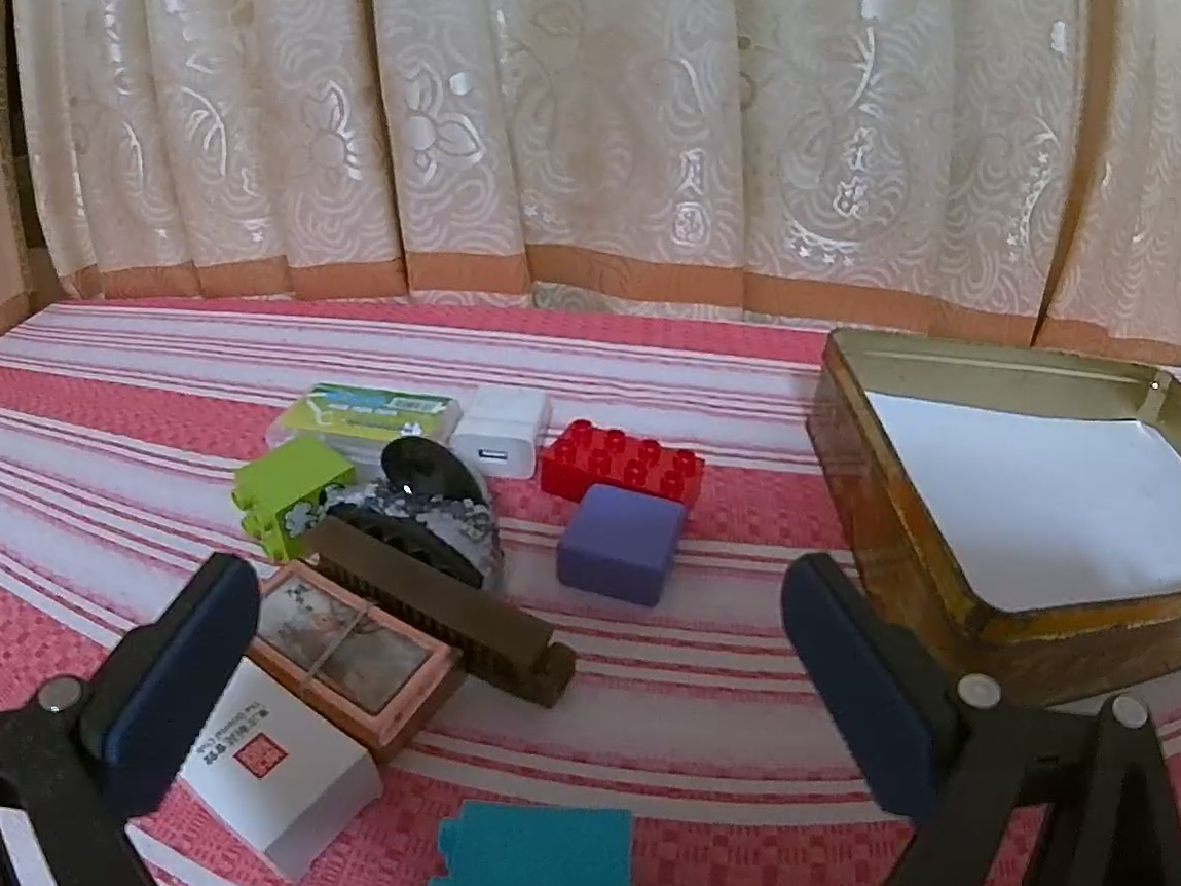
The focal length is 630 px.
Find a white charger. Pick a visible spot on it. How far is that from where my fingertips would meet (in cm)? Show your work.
Where the fingertips would meet: pixel (517, 543), depth ≈ 13.1 cm
White charger: pixel (502, 433), depth ≈ 27.4 cm
Forward = object depth - fingertip depth = 27.4 - 13.1 = 14.3 cm
Right of the fingertips ≈ -0.7 cm
Down from the fingertips ≈ -1.1 cm
Straight-line distance = sqrt(forward^2 + right^2 + down^2) = sqrt(14.3^2 + (-0.7)^2 + (-1.1)^2) = 14.4 cm
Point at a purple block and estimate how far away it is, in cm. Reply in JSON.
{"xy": [620, 546], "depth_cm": 21.2}
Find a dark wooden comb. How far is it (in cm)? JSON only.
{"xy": [445, 607], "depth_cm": 18.1}
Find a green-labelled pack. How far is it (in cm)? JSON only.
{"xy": [373, 407], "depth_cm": 27.9}
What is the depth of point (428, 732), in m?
0.165
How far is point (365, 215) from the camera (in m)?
0.430
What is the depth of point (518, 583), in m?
0.222
